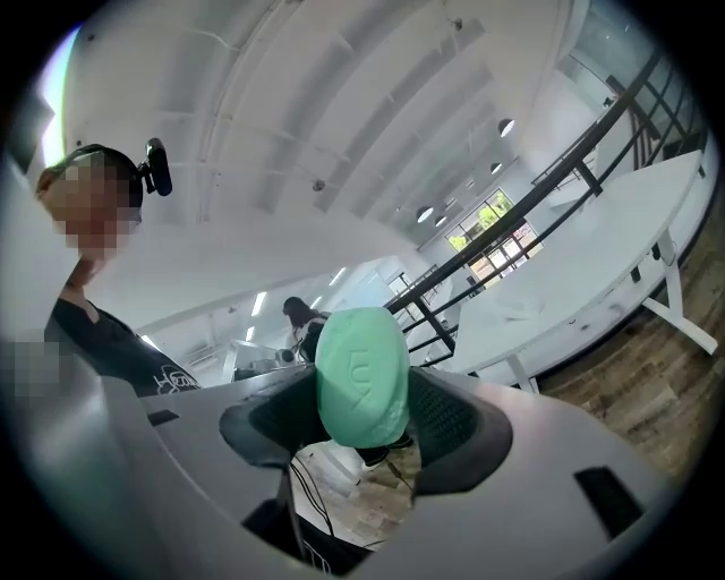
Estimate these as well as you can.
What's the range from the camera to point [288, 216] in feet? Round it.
~11 ft
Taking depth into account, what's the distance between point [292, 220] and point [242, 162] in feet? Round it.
~5 ft
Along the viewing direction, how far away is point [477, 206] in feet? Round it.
~21 ft
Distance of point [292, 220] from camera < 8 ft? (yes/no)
no
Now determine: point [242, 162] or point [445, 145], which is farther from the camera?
point [445, 145]
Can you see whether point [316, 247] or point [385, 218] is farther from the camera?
point [385, 218]
